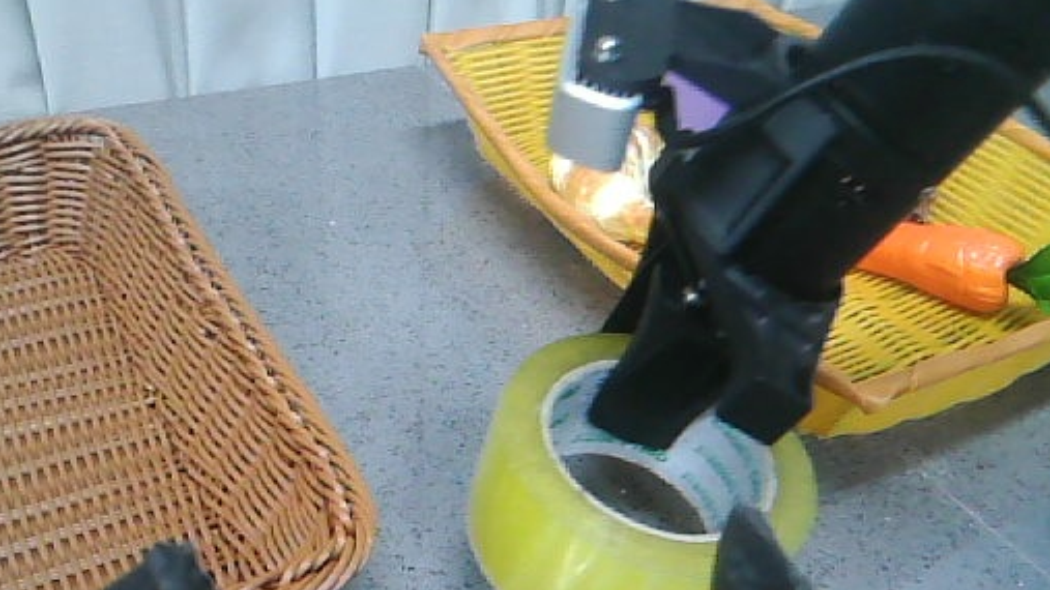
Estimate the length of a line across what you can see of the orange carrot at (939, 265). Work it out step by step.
Physical size ≈ 3.8 cm
Edges: (929, 293), (955, 227)
Apparent size = √((955 − 929)² + (293 − 227)²) = 71 px
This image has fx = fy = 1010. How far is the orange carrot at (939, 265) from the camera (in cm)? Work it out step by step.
Depth = focal length × physical size / apparent size = 1010 × 3.8 / 71 = 54.1 cm
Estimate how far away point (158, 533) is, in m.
0.386
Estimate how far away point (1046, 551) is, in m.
0.433
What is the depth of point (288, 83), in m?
0.741
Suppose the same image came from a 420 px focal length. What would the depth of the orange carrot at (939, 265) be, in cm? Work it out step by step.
Depth = focal length × physical size / apparent size = 420 × 3.8 / 71 = 22.5 cm
